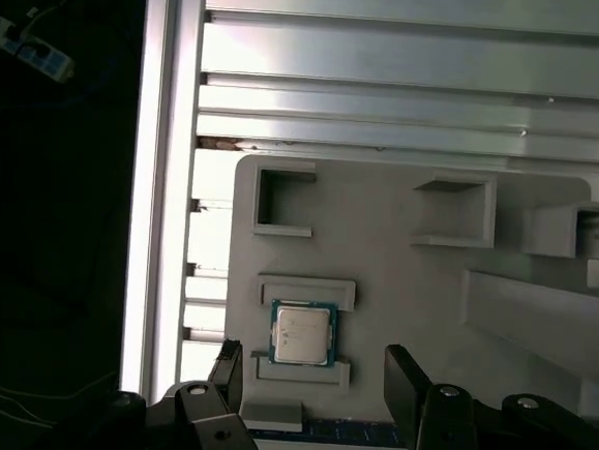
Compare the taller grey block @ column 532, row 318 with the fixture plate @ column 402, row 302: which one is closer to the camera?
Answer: The taller grey block
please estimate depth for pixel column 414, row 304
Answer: 247 mm
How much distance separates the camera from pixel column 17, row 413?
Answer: 1091 mm
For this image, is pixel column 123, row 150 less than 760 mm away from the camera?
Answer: Nope
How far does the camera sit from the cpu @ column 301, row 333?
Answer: 233 mm
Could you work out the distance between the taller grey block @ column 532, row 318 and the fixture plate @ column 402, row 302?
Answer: 82 mm
